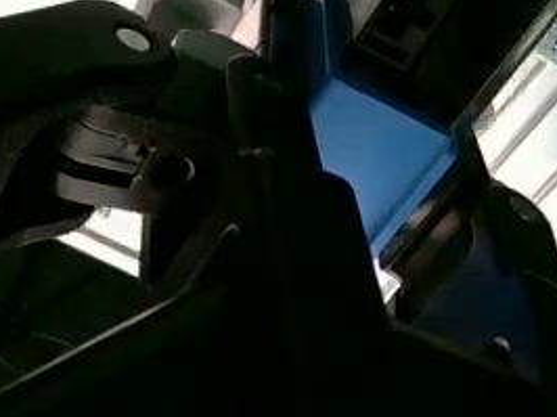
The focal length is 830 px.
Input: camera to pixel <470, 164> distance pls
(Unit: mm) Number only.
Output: 134
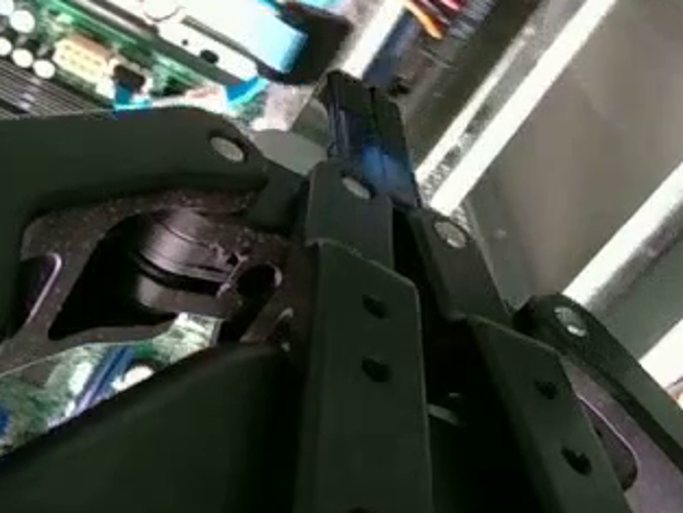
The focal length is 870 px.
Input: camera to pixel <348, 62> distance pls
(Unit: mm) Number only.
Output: 216
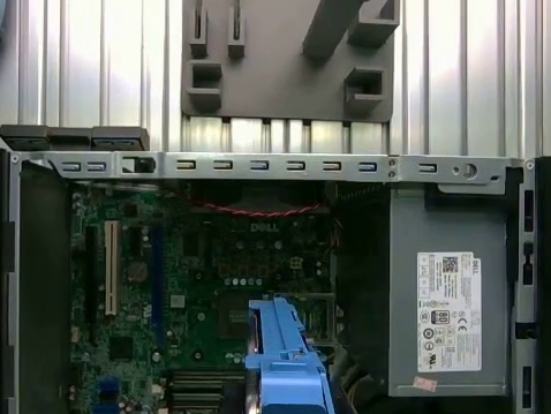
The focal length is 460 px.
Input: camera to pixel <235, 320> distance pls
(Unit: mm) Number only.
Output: 424
